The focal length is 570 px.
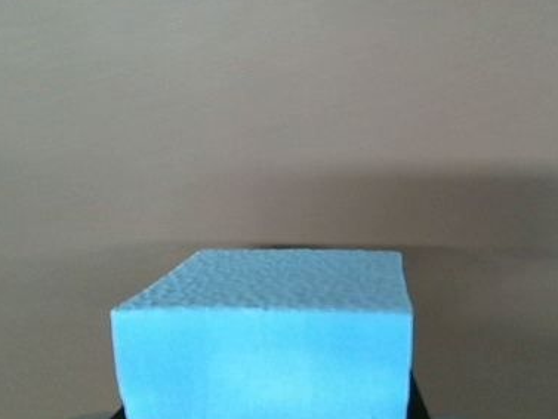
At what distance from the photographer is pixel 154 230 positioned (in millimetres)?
210

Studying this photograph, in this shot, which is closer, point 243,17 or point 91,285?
point 243,17

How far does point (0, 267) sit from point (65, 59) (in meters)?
0.081

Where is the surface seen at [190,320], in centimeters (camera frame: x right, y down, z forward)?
(-1.6, 2.0, 10.9)

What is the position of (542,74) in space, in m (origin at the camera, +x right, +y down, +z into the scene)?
(0.088, -0.045, 0.181)

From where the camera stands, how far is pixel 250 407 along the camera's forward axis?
0.111 metres

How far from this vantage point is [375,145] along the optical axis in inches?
7.62

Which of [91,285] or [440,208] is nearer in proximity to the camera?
[440,208]

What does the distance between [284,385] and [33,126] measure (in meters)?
0.148

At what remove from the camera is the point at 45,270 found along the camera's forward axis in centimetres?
21.9

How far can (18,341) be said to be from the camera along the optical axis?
226 millimetres

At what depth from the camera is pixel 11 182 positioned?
8.47 inches

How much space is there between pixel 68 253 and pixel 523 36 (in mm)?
177

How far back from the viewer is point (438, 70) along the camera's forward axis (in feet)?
0.610

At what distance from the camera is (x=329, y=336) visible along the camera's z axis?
10.7 cm

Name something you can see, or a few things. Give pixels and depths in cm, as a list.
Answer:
- blue block [265,372]: 11.0 cm

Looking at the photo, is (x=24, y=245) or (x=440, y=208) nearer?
(x=440, y=208)

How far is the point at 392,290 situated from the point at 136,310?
0.170 feet
